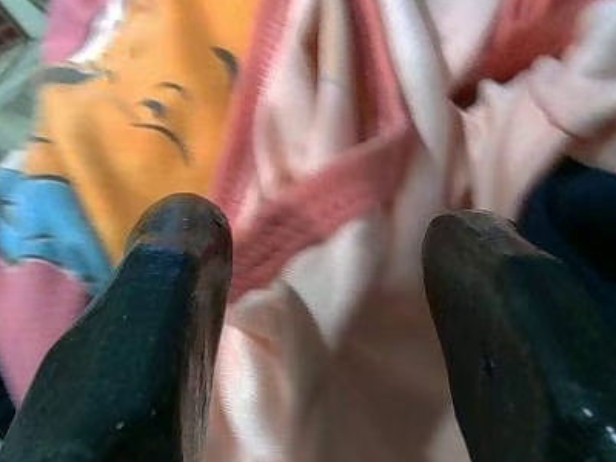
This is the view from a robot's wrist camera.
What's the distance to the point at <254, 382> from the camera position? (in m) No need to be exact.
0.13 meters.
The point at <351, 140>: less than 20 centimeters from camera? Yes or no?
Yes.
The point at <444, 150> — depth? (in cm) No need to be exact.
Its depth is about 16 centimeters.
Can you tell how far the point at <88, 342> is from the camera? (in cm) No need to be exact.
Roughly 6 centimeters from the viewpoint.
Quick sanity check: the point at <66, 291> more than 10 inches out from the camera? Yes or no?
No.
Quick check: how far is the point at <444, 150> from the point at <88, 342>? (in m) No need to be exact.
About 0.11 meters, straight-line.
